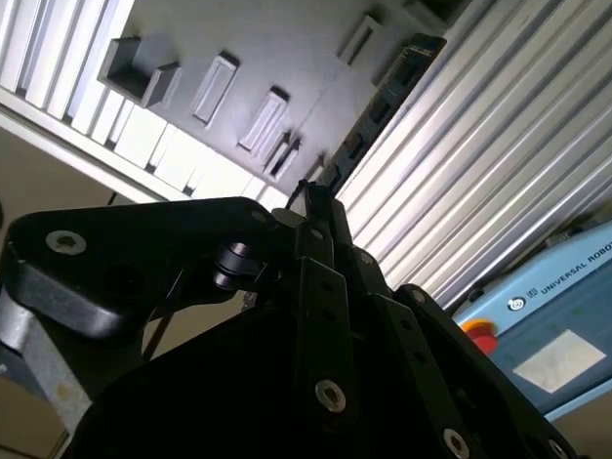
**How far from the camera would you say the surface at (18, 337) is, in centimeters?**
About 7.0 centimeters.

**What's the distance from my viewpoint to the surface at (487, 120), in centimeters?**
About 33.0 centimeters.

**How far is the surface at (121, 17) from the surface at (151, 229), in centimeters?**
About 29.0 centimeters.

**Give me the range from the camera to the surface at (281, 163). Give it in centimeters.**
About 33.3 centimeters.

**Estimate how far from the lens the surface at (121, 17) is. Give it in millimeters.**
About 297 millimeters.

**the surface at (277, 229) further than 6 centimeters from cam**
Yep.

